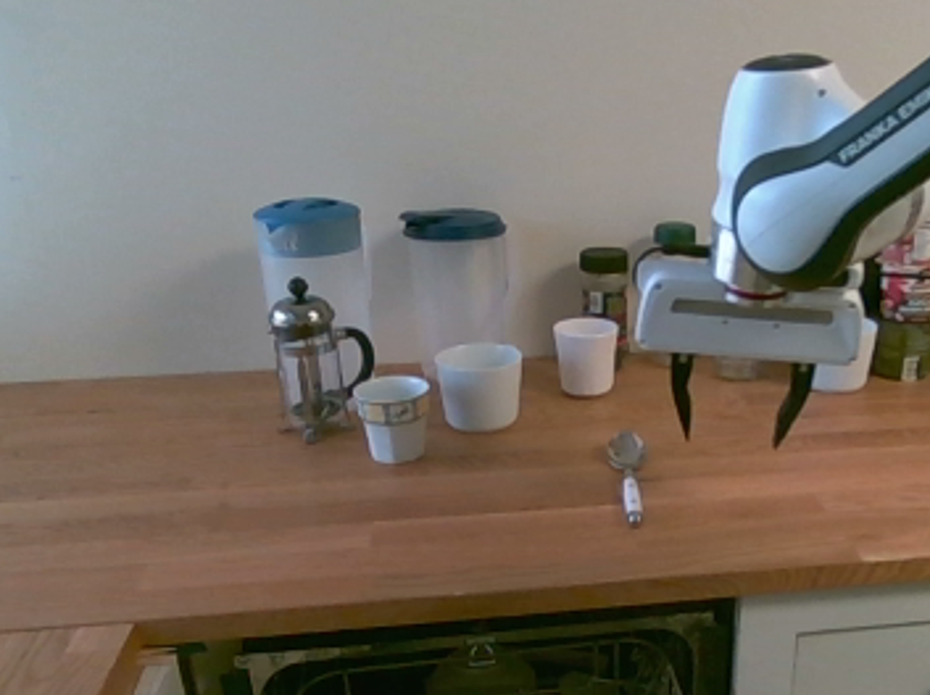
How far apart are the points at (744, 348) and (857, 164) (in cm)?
27.5
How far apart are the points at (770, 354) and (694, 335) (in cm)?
7.0
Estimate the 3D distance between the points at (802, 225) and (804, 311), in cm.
20.7
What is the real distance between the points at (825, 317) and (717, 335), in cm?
9.4
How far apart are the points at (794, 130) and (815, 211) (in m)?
0.128
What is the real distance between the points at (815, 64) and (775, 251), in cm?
17.1
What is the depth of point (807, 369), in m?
0.947
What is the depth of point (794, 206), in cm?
70.6
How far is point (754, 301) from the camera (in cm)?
89.1
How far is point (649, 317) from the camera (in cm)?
92.4
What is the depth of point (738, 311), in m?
0.916
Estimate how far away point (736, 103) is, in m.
0.804
